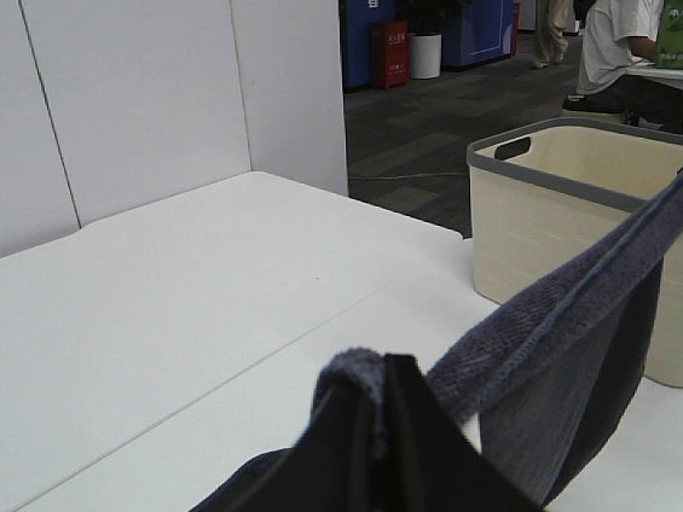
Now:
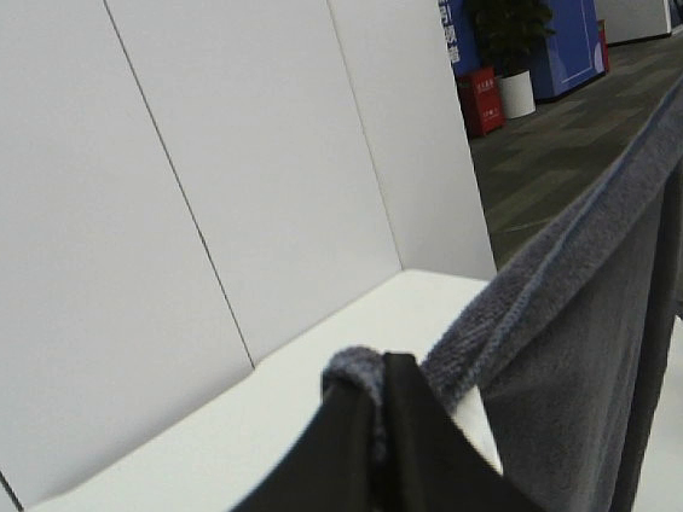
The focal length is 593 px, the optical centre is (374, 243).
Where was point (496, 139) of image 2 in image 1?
[396, 94]
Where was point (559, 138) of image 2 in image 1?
[453, 105]
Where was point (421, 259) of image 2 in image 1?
[274, 165]
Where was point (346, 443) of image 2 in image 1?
on the gripper
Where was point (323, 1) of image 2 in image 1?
out of view
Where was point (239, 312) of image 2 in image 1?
[72, 169]
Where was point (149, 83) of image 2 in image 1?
out of view
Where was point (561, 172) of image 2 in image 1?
[446, 136]
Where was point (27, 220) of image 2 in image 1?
out of view
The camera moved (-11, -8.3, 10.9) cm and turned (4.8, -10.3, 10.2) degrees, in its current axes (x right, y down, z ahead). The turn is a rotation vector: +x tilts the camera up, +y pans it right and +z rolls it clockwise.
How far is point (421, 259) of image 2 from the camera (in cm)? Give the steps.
Match in image 1: (274, 165)
Lens distortion: small
With the camera's turn undone = (274, 165) rotated by (-4.8, 10.3, -10.2) degrees = (374, 225)
Disparity in x = 374 − 421 = -47 px
Pixels from centre = 374 − 374 = 0 px
Depth = (focal length × move right − pixels from centre × move ahead) ÷ disparity = (593 × (-11) − 0 × 10.9) ÷ (-47) = (-6523 − 0) ÷ (-47) = -6523 ÷ (-47) = 138.8 cm
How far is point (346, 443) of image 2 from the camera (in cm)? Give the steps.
Match in image 1: it moves with the camera, so can't triangulate
Depth by eye ≈ 8.4 cm
